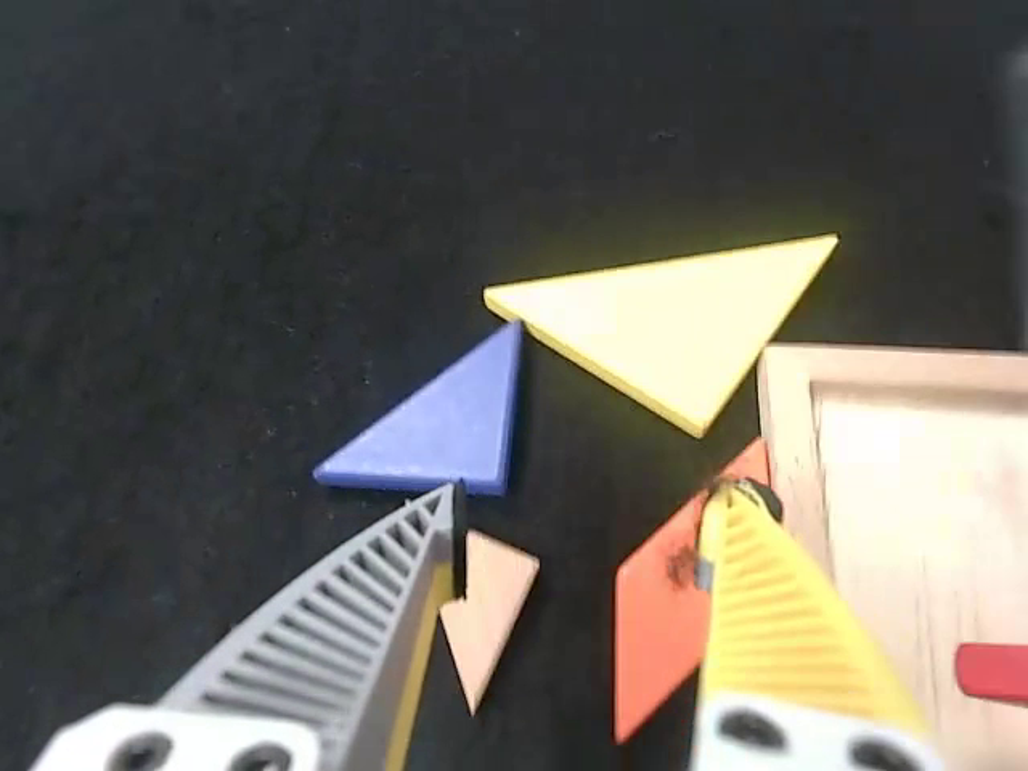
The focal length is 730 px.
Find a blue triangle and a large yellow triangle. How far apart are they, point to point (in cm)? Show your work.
Blue triangle: at (436, 439), depth ~ 17.4 cm
Large yellow triangle: at (675, 322), depth ~ 18.6 cm
Difference in the image plane ~ 6.6 cm
Depth difference = 18.6 - 17.4 = 1.2 cm
Total distance = sqrt(difference in the image plane**2 + depth difference**2) = sqrt(6.6**2 + 1.2**2) = 6.7 cm
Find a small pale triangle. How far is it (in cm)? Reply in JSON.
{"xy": [484, 611], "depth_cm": 15.9}
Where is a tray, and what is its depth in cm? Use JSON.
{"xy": [787, 418], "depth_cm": 17.3}
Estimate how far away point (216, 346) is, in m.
0.20
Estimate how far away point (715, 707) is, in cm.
7.6
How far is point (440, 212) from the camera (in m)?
0.21
